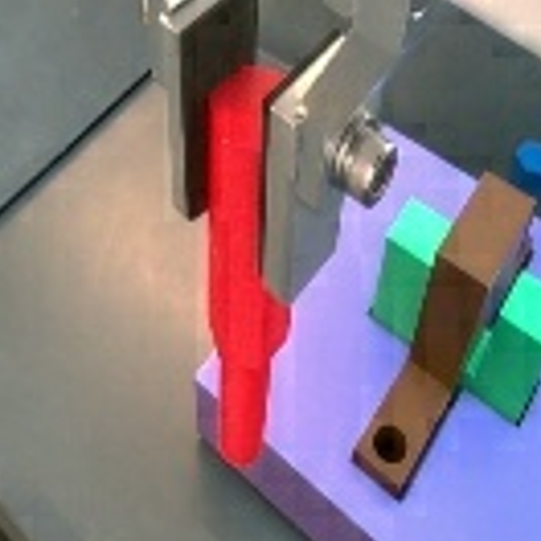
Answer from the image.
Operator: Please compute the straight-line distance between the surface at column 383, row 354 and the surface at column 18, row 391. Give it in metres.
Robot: 0.251
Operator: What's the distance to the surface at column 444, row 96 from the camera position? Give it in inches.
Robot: 21.6
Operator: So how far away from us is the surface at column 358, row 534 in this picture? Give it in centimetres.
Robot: 34.6
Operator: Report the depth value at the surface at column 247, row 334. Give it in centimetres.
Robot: 16.7
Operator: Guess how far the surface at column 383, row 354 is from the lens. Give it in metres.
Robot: 0.400
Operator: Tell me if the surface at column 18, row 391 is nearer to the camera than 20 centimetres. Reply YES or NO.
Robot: NO.
